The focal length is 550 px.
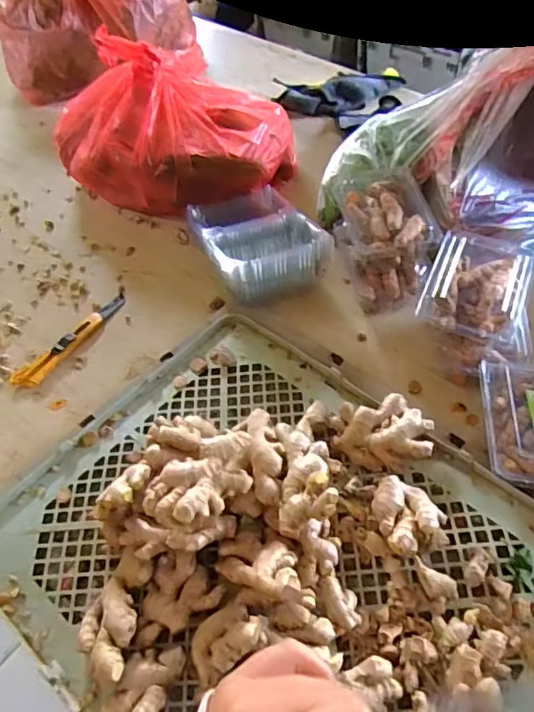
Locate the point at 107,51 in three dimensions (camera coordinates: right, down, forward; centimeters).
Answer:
(-22.2, -42.5, 76.1)

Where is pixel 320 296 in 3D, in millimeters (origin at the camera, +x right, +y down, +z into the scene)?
(73, -82, 745)

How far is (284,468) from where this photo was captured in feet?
1.688

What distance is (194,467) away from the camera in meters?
0.489

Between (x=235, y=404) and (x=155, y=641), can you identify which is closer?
(x=155, y=641)

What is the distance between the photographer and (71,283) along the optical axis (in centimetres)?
77.1

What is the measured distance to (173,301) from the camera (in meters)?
0.761

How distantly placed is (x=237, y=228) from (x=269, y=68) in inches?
20.60

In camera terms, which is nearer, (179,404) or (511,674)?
(511,674)

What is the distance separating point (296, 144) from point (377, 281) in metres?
0.364

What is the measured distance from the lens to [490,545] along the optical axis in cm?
50.0

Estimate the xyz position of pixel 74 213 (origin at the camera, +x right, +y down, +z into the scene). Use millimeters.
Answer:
(-305, -226, 864)

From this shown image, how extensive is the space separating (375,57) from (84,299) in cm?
167.4

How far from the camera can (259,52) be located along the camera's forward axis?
3.646 feet

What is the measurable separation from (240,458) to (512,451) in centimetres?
26.2

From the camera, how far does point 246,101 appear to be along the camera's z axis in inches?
34.10

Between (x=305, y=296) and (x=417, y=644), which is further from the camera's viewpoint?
(x=305, y=296)

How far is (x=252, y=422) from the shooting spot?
0.546 metres

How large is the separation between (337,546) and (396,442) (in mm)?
116

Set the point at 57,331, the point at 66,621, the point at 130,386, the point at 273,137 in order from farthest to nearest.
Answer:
1. the point at 273,137
2. the point at 57,331
3. the point at 130,386
4. the point at 66,621

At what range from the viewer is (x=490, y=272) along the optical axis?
0.586m

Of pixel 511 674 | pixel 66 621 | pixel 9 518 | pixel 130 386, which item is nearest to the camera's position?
pixel 511 674

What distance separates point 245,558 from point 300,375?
224 mm
